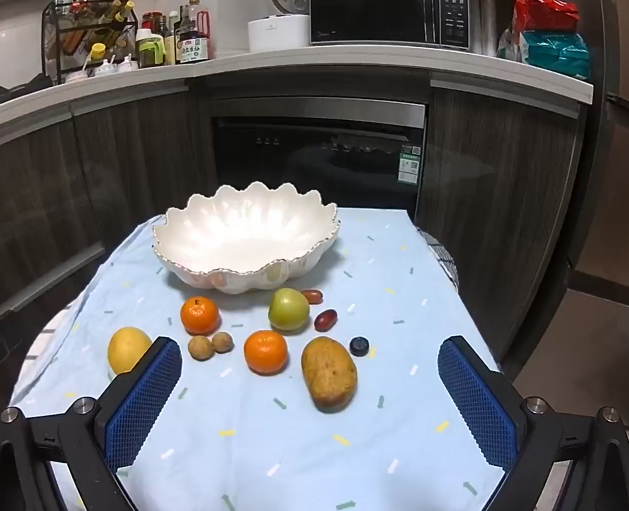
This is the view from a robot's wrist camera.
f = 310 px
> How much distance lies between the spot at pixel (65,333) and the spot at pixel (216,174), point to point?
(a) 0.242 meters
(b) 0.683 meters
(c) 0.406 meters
(b) 0.683 meters
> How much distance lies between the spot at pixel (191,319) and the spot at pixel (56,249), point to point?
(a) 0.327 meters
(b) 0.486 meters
(b) 0.486 meters
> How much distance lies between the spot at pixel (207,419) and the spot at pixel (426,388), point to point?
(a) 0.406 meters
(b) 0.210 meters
(b) 0.210 meters
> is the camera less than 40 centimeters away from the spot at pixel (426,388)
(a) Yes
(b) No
(a) Yes
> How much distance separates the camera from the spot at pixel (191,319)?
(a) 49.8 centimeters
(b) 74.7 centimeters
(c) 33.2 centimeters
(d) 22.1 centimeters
(c) 33.2 centimeters
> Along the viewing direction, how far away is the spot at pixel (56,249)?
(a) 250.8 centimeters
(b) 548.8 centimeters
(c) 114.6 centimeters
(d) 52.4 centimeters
(d) 52.4 centimeters
